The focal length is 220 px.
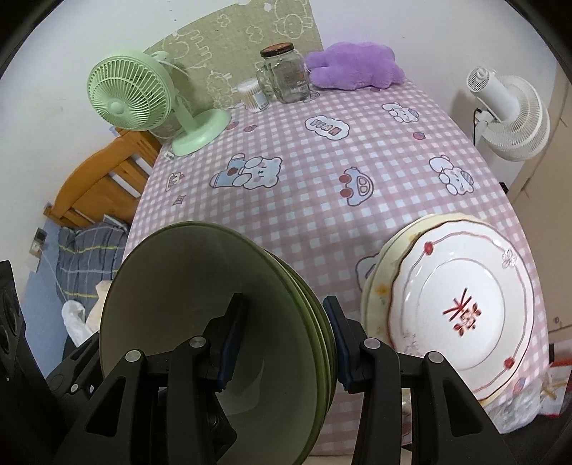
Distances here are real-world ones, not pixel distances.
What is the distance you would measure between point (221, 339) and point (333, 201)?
0.243 metres

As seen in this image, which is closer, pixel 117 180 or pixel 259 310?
pixel 259 310

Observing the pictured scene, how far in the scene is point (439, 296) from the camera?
173 millimetres

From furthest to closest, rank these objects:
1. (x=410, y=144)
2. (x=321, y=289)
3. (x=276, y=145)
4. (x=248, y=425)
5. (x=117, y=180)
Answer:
(x=117, y=180) → (x=276, y=145) → (x=410, y=144) → (x=321, y=289) → (x=248, y=425)

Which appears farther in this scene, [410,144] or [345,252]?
[410,144]

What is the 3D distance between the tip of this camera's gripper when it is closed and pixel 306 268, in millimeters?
130

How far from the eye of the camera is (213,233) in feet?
0.291

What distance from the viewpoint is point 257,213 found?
312 millimetres

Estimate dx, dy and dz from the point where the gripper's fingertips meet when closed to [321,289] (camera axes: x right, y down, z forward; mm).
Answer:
(41, 13, 111)

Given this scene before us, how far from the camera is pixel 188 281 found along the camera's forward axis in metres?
0.118

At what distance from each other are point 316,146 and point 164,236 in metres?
0.313

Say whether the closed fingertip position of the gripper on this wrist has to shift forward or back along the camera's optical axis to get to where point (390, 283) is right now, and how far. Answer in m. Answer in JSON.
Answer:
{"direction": "forward", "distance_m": 0.050}

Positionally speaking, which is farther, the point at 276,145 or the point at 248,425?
the point at 276,145

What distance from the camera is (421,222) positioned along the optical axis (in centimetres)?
19.4

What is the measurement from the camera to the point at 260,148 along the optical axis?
0.381 meters

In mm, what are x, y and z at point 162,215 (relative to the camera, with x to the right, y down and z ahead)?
(-240, -58, 384)

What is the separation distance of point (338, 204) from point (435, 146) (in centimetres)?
21.2

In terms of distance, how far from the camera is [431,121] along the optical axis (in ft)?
0.985

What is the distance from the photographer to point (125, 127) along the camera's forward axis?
332 mm

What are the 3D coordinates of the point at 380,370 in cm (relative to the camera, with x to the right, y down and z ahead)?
(3.3, 4.3, 6.1)

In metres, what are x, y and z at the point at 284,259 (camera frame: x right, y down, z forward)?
(0.001, 0.018, 0.270)

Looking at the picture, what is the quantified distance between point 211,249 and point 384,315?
5.94 inches

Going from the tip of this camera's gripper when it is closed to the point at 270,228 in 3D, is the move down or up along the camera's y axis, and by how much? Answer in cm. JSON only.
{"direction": "up", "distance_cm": 5.8}

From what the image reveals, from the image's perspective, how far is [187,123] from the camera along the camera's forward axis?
0.448 meters

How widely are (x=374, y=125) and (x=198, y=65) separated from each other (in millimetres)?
455

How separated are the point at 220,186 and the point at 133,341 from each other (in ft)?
1.005

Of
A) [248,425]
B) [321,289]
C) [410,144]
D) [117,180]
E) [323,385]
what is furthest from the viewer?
[117,180]
